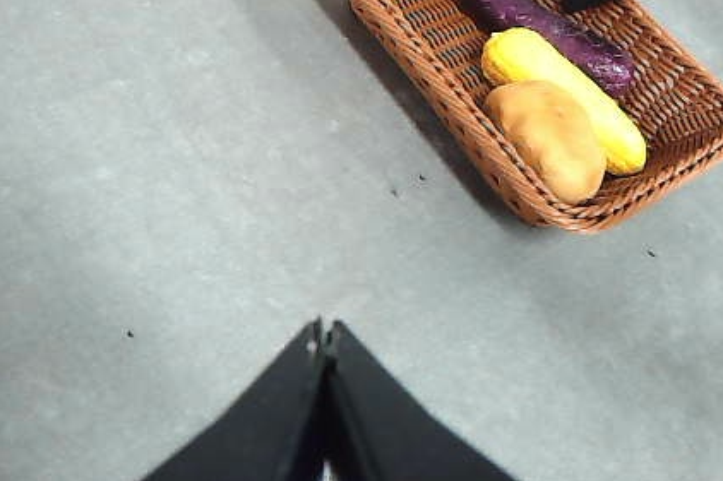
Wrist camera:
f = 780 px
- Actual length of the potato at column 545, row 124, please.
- 8.6 centimeters
